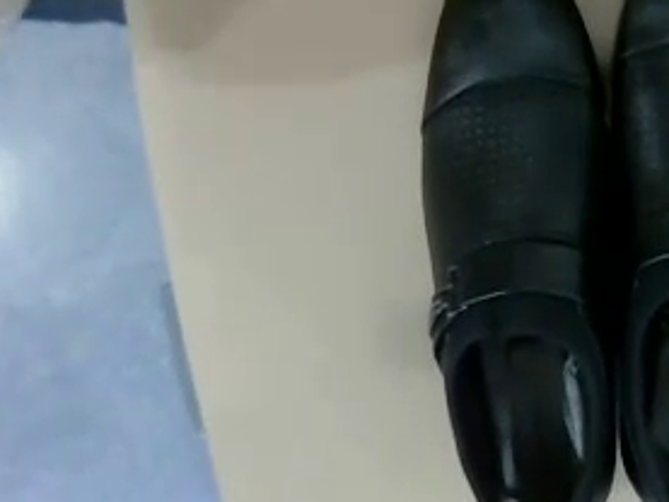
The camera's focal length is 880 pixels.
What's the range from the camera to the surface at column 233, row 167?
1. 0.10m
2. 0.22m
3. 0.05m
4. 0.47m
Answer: 4.
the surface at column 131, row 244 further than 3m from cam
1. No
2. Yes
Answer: 1.
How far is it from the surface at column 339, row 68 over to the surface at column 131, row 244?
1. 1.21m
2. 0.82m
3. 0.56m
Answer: 1.
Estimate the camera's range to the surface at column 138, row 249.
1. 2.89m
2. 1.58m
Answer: 2.
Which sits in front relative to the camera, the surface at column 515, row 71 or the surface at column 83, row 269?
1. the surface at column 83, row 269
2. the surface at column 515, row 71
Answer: 2.
